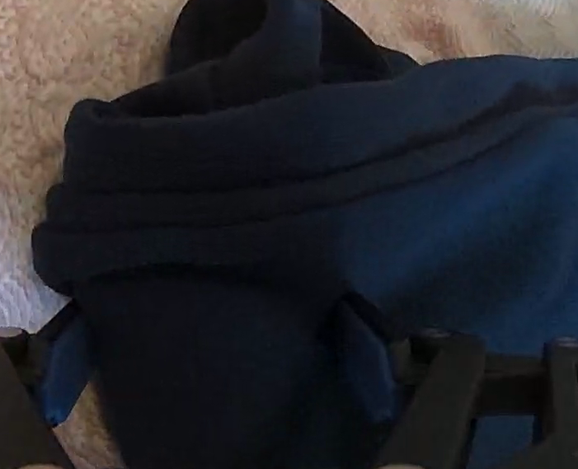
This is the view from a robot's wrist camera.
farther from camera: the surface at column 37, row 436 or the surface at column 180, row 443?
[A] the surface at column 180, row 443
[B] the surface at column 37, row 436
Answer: A
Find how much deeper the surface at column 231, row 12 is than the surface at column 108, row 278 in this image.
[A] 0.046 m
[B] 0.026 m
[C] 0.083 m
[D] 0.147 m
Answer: B
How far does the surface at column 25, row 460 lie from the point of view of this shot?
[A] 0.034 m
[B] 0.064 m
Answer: B
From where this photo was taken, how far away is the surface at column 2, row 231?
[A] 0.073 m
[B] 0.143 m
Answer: B
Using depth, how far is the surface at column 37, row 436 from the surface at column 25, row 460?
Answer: 0.005 m
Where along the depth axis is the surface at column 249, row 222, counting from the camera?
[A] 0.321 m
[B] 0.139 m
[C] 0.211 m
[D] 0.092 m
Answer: B
